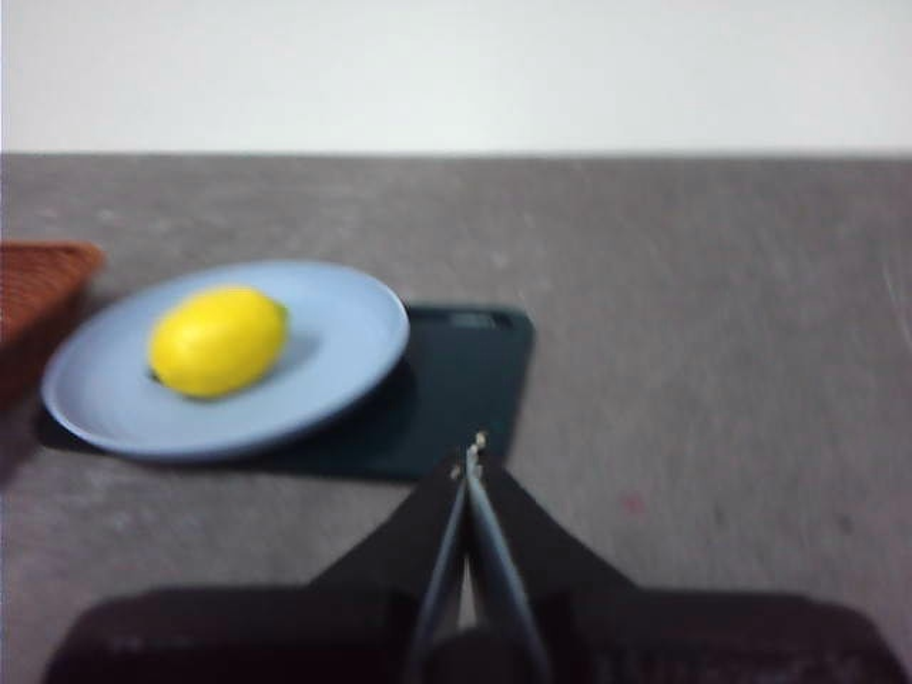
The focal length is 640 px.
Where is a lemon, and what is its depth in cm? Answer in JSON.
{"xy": [217, 342], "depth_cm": 34.6}
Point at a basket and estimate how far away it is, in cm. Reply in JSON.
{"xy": [36, 314], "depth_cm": 36.3}
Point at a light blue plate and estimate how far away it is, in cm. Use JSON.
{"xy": [346, 319], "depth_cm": 42.5}
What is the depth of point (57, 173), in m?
0.774
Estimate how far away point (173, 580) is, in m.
0.279
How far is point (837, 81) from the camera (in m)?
0.657
